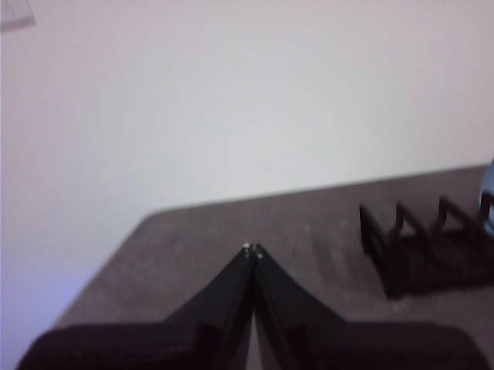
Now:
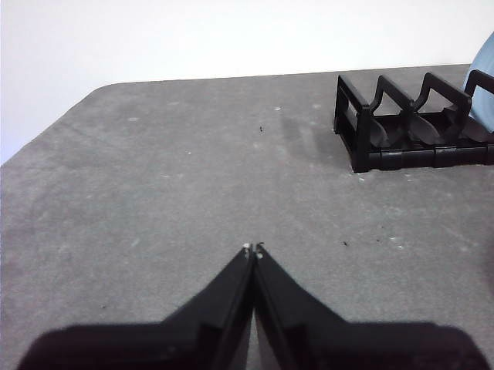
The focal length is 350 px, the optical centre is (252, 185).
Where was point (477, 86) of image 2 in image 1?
[491, 205]
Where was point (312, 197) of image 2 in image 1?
hidden
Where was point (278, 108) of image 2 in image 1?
[308, 228]
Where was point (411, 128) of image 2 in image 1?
[435, 251]
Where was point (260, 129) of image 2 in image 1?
[293, 252]
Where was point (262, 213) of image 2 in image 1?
hidden
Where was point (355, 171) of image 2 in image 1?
[388, 298]
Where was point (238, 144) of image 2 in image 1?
hidden
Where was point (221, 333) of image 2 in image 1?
on the gripper
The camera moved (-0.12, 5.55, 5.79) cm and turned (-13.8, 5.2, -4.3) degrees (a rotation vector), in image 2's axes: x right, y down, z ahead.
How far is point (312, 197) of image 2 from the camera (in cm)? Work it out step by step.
In image 1: hidden, so can't triangulate
Depth ≈ 35.9 cm
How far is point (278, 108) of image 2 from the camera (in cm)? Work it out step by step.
In image 1: (308, 228)
Lens distortion: small
With the camera's turn undone = (308, 228) rotated by (13.8, -5.2, 4.3) degrees = (275, 146)
Shift in y = 146 − 108 = 38 px
Pixels from centre = 146 − 185 = -39 px
Depth = (focal length × move down − pixels from centre × move ahead) / shift = (350 × 5.55 − (-39) × 5.79) / 38 = (1942.5 − (-225.81)) / 38 = 2168.31 / 38 = 57.1 cm
